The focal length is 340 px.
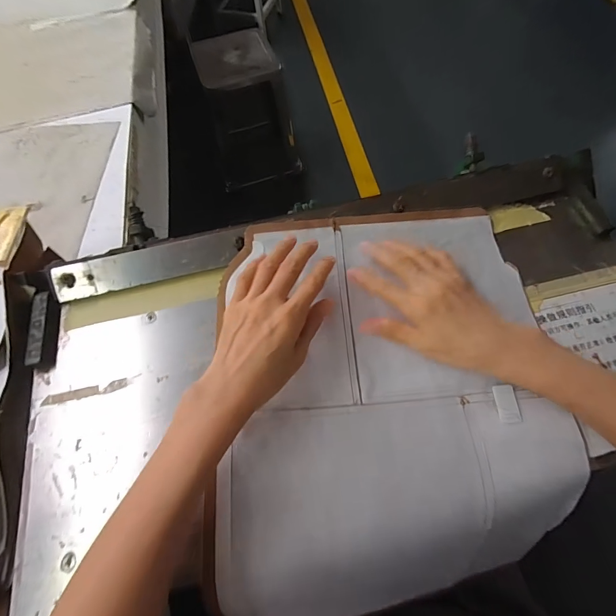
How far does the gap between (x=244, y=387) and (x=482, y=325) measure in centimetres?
19.9

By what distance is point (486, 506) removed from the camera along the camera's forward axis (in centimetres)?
28.5

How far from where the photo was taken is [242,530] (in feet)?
0.90

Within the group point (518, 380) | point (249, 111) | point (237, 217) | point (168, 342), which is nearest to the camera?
point (518, 380)

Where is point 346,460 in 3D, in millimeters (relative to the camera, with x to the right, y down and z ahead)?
(32, 130, 291)

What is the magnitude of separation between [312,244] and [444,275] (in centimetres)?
12.6

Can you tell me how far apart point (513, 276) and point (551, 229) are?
90 mm

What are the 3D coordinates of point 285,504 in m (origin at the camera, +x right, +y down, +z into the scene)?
(-0.018, 0.160, 0.279)

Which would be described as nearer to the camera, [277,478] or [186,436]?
[186,436]

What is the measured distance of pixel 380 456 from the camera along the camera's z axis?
29.1 cm

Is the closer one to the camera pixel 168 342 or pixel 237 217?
pixel 168 342

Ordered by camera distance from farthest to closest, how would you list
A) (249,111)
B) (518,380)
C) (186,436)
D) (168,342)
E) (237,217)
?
(237,217)
(249,111)
(168,342)
(518,380)
(186,436)

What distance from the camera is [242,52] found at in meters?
1.28

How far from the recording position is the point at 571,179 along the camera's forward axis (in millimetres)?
408

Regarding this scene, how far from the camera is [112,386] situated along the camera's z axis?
331 millimetres

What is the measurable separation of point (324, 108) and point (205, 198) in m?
0.85

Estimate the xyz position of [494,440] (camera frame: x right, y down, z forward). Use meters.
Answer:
(0.162, 0.115, 0.298)

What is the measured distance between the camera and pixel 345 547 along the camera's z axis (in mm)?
278

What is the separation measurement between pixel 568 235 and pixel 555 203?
43 mm

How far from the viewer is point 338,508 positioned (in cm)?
28.0

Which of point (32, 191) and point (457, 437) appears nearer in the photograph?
point (457, 437)

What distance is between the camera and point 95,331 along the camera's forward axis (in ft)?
1.19

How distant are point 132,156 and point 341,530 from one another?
699mm
